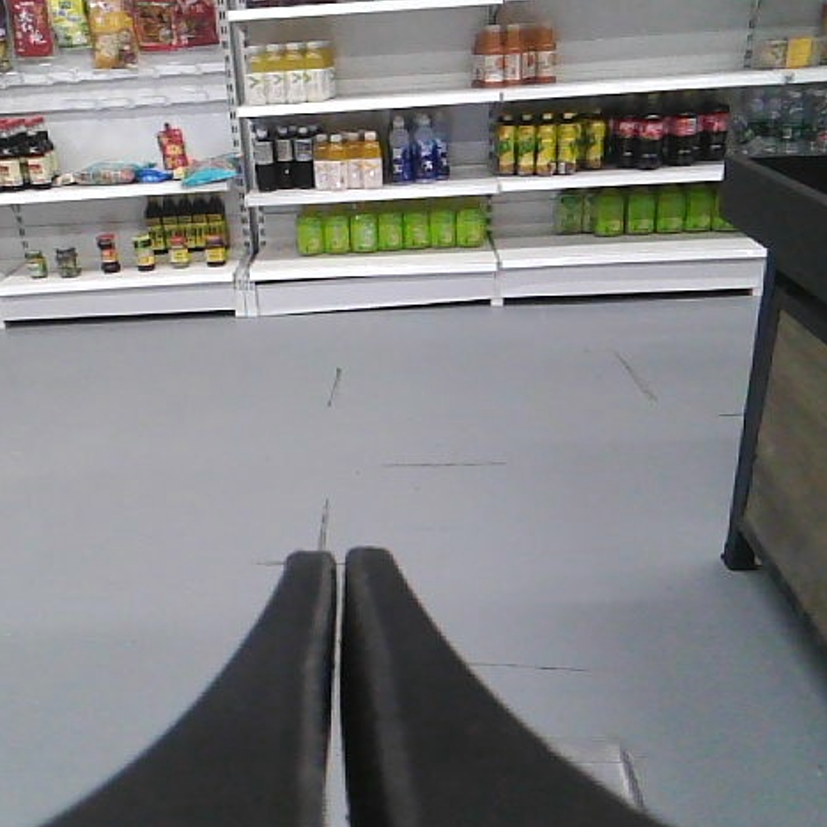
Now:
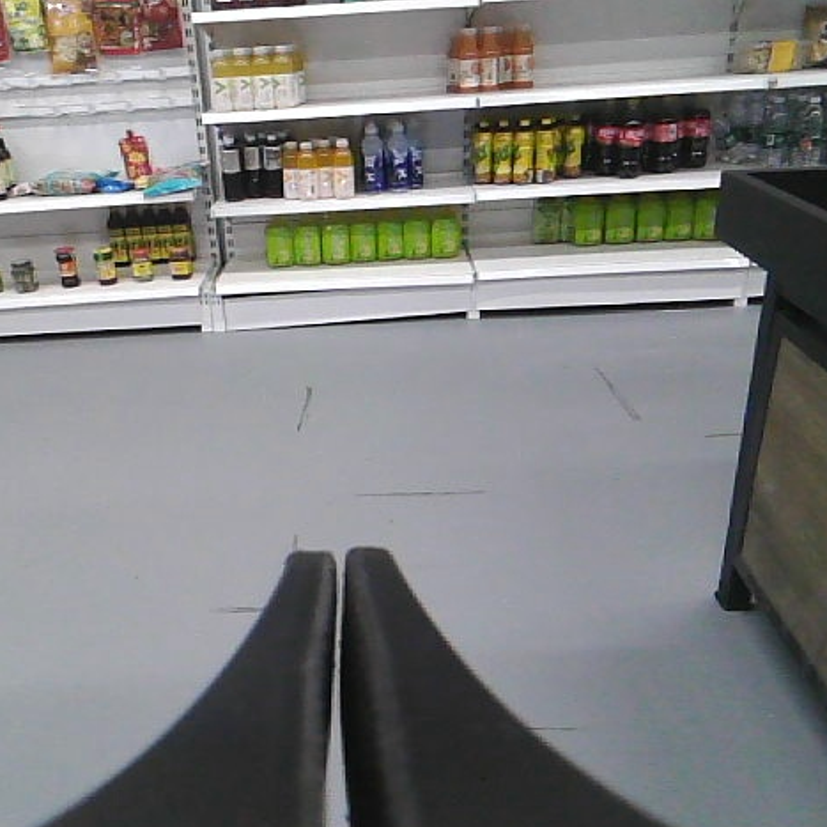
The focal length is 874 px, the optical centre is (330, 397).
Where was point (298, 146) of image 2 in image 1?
[328, 138]
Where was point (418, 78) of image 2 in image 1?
[444, 73]
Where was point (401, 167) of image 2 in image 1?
[427, 159]
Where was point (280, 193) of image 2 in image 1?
[311, 184]
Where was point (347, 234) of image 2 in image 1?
[375, 224]
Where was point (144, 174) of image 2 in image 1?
[181, 165]
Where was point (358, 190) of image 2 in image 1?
[386, 181]
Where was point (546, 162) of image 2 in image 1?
[568, 154]
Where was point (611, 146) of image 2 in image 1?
[632, 139]
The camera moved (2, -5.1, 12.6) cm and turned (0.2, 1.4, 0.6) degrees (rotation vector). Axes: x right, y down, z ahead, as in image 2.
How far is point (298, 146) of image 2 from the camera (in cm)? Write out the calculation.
In image 1: (328, 138)
Lens distortion: small
With the camera's turn undone = (328, 138) rotated by (-0.2, -1.4, -0.6) degrees = (304, 141)
Disparity in x = 304 − 298 = 6 px, too small to triangulate
Depth ≈ 294.4 cm
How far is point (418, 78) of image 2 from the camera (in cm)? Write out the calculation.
In image 1: (444, 73)
Lens distortion: small
With the camera's turn undone = (444, 73) rotated by (-0.2, -1.4, -0.6) degrees = (419, 76)
Disparity in y = 76 − 78 = -2 px, too small to triangulate
Depth ≈ 310.4 cm
